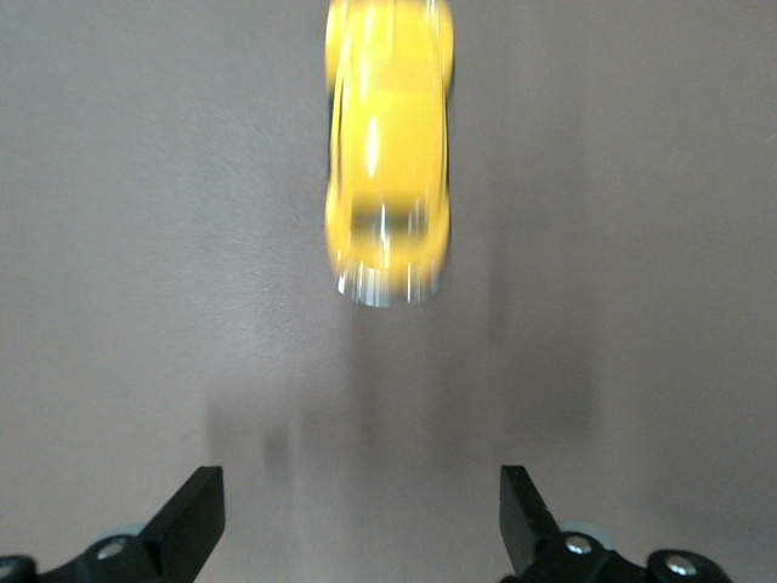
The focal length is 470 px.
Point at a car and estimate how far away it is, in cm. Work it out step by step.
Position in the image: (390, 47)
Opposite edges: (329, 153), (447, 153)
Span in the image = 447 - 329 = 118 px
Real span: about 4.0 cm
Depth = focal length * real span / span in the image = 470 * 4.0 / 118 = 15.9 cm
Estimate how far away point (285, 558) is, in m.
0.191
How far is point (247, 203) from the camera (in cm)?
18.5
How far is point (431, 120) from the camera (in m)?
0.157
